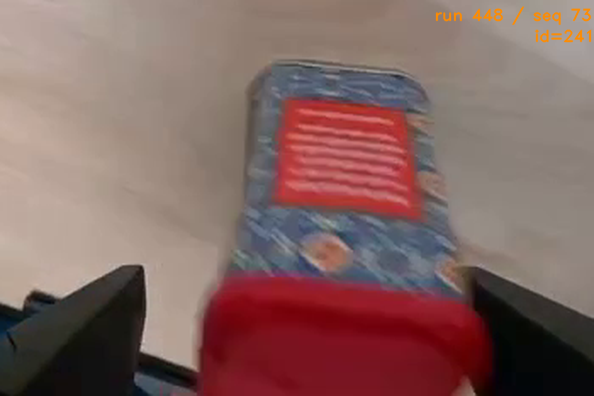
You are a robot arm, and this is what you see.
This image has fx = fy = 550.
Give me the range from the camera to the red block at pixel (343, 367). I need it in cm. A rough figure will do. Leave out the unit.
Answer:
9
